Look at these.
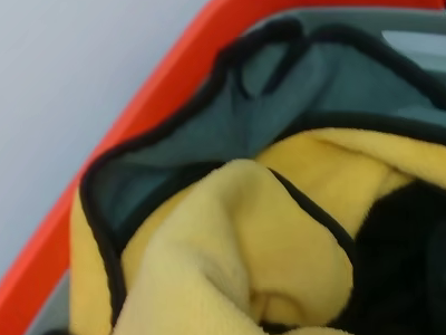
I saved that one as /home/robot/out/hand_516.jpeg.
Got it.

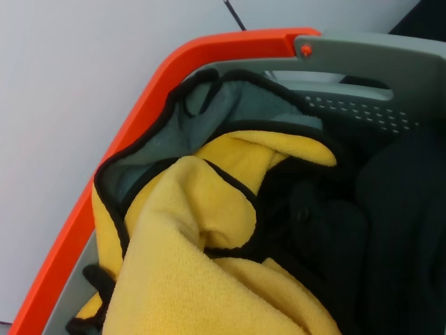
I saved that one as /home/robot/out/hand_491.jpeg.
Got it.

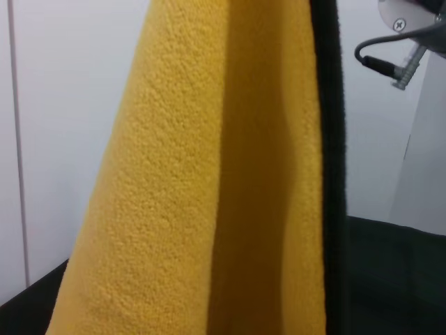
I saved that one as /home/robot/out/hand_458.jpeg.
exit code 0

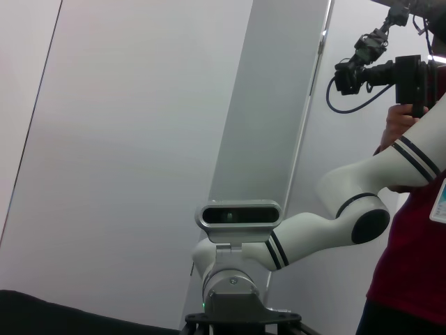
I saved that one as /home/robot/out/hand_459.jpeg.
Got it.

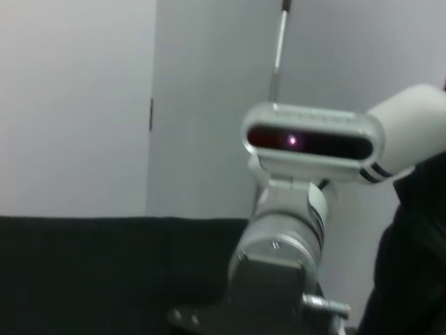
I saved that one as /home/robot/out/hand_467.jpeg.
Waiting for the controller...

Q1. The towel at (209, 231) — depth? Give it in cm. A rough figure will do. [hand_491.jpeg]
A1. Roughly 32 cm

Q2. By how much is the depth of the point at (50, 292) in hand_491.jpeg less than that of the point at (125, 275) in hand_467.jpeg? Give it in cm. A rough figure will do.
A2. 37 cm

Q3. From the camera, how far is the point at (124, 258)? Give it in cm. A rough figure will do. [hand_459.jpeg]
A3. Roughly 88 cm

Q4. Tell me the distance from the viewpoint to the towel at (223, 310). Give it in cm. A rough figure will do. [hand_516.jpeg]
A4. Roughly 21 cm

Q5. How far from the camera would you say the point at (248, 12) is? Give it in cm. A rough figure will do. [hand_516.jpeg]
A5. Roughly 37 cm

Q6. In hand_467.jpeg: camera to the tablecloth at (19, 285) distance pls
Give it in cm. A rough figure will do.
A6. Roughly 68 cm

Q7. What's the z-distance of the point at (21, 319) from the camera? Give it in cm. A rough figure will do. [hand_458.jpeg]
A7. Roughly 45 cm

